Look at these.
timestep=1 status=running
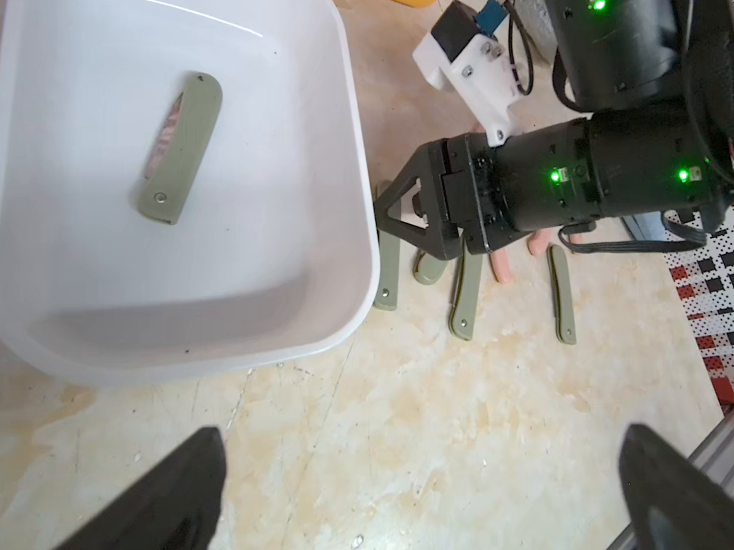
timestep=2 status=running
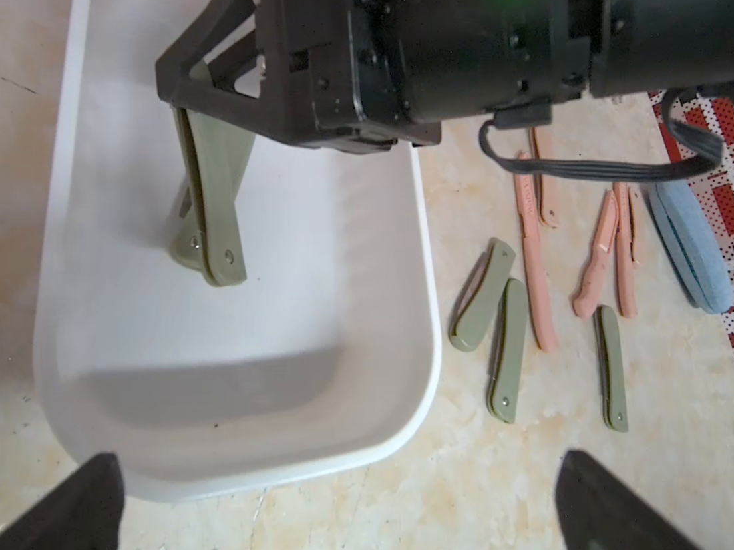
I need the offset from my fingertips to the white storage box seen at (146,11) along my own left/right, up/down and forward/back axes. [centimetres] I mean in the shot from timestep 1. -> left by 17.9 centimetres; up by 7.8 centimetres; forward by 23.6 centimetres
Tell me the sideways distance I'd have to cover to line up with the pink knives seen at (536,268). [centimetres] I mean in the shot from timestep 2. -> right by 16.7 centimetres
